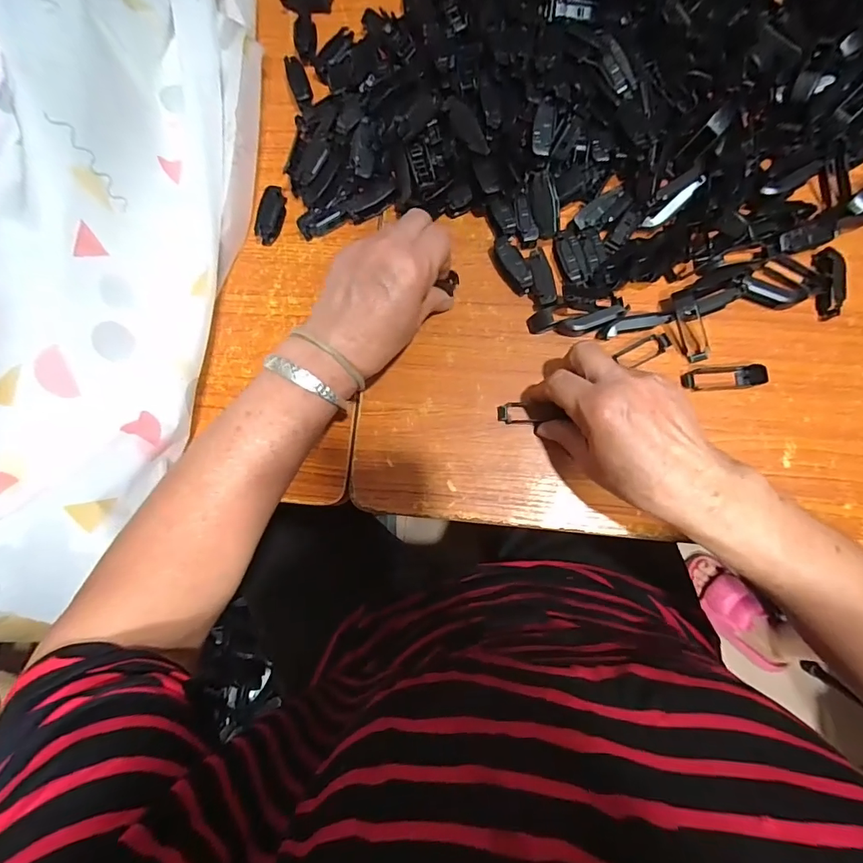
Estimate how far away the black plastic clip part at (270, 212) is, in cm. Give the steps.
Edge pixels: (277, 186), (264, 245)
Physical size: about 5.4 cm
Apparent size = sqrt((277 - 264)^2 + (245 - 186)^2) = 60 px
Focal length: about 440 px
Distance from the camera = focal length * physical size / apparent size = 440 * 5.4 / 60 = 39.6 cm
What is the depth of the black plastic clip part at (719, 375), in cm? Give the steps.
Edge pixels: (679, 379), (768, 376)
Physical size: about 6.9 cm
Apparent size = sqrt((768 - 679)^2 + (379 - 376)^2) = 89 px
Distance from the camera = focal length * physical size / apparent size = 440 * 6.9 / 89 = 34.1 cm
